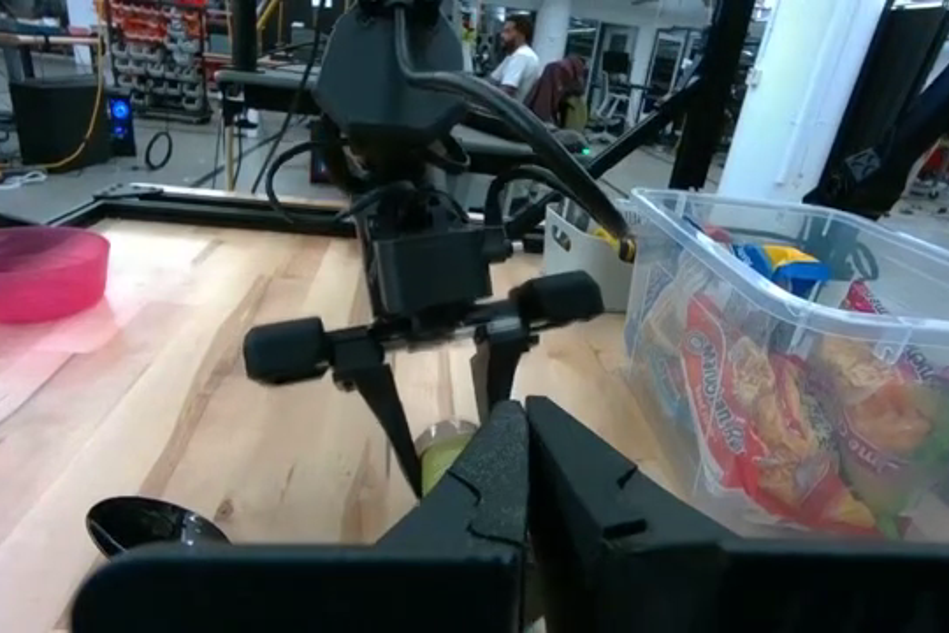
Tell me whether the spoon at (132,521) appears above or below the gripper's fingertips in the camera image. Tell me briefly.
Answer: The spoon at (132,521) appears below the gripper's fingertips in the camera image.
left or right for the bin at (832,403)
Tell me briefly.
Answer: Looks like right.
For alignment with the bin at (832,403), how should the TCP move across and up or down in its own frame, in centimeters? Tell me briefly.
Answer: Go 17.2cm to the right and 7.9cm down.
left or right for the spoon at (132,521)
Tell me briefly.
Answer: Looks like left.
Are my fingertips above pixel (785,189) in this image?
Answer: No.
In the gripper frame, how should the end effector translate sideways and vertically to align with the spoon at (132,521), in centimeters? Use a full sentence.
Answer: It's 15.7cm to the left and 11.0cm down in the gripper's frame.
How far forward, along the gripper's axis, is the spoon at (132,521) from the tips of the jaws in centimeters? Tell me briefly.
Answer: Roughly 10.5cm.
